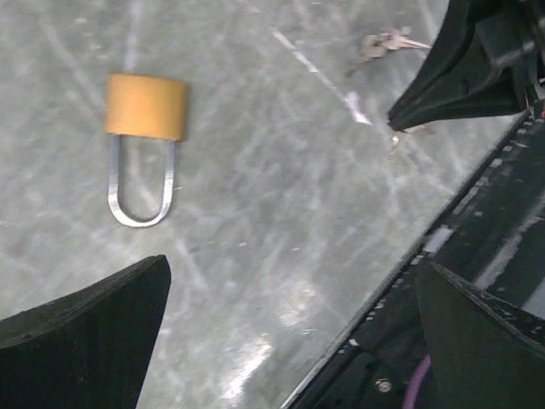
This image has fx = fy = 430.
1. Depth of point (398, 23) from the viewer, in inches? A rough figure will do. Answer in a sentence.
Looking through the camera, point (398, 23) is about 15in away.
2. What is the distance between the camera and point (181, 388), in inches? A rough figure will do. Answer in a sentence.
From the lens, point (181, 388) is about 14in away.
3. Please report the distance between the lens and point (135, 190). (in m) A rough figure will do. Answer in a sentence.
The depth of point (135, 190) is 0.35m.
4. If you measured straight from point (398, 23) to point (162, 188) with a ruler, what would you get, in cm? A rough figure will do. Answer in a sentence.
Between point (398, 23) and point (162, 188), the distance is 25cm.
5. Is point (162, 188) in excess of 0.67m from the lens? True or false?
False
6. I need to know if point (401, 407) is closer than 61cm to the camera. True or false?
True
